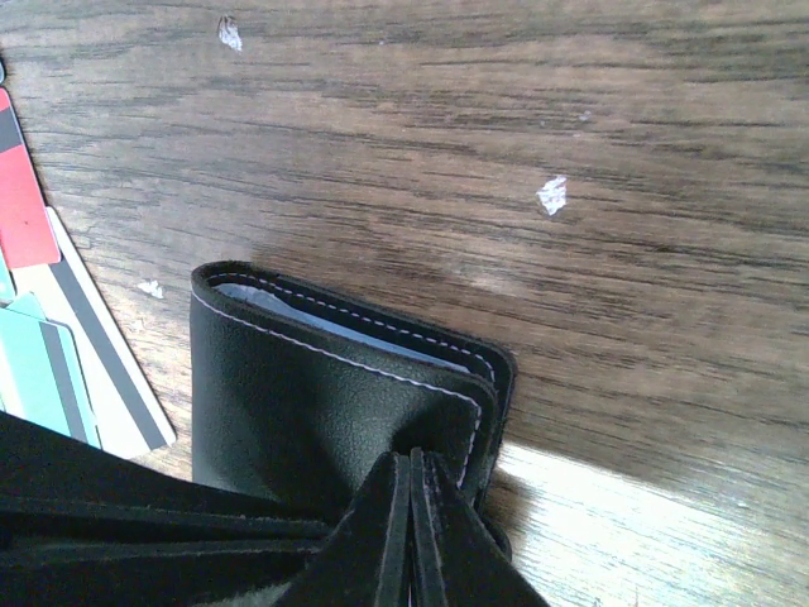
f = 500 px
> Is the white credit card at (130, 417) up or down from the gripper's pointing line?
down
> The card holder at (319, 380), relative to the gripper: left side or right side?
left
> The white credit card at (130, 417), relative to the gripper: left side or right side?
left
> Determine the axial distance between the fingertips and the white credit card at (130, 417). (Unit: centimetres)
6.4 cm
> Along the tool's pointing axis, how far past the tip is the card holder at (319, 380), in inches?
0.4 in
